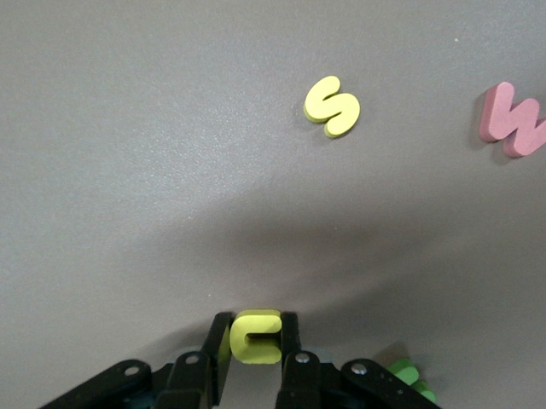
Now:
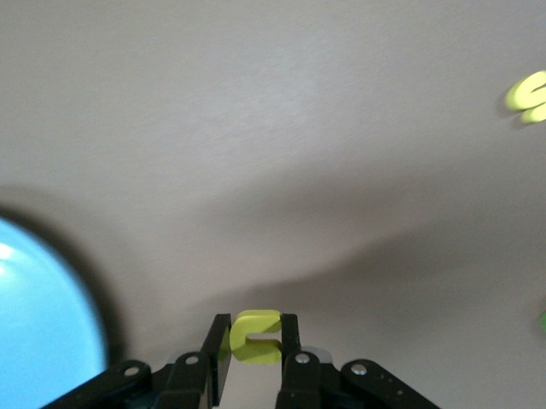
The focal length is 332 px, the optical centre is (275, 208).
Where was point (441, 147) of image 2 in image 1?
[231, 168]
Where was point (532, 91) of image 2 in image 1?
[325, 98]
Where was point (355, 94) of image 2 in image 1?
[120, 102]
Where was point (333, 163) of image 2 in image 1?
[98, 188]
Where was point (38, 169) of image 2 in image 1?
out of view
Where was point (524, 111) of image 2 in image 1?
[324, 124]
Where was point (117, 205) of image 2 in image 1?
out of view
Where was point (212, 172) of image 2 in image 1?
out of view
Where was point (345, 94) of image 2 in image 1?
[108, 102]
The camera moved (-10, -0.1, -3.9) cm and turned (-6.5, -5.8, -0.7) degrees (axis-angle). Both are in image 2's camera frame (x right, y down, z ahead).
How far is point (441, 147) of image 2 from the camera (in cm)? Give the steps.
Same point in image 1: (231, 168)
Lens distortion: small
With the camera's turn undone = (231, 168) rotated by (6.5, 5.8, 0.7) degrees = (265, 129)
Disparity in x = 265 - 441 = -176 px
Pixels from centre = 265 - 275 = -10 px
Depth = (focal length * move right - pixels from centre * move ahead) / disparity = (332 * (-10) - (-10) * (-3.9)) / (-176) = (-3320 - 39) / (-176) = -3359 / (-176) = 19.1 cm
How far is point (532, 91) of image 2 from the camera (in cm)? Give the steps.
Same point in image 1: (325, 98)
Lens distortion: small
With the camera's turn undone = (325, 98) rotated by (6.5, 5.8, 0.7) degrees = (365, 52)
Disparity in x = 365 - 532 = -167 px
Pixels from centre = 365 - 275 = 90 px
Depth = (focal length * move right - pixels from centre * move ahead) / disparity = (332 * (-10) - 90 * (-3.9)) / (-167) = (-3320 - (-351)) / (-167) = -2969 / (-167) = 17.8 cm
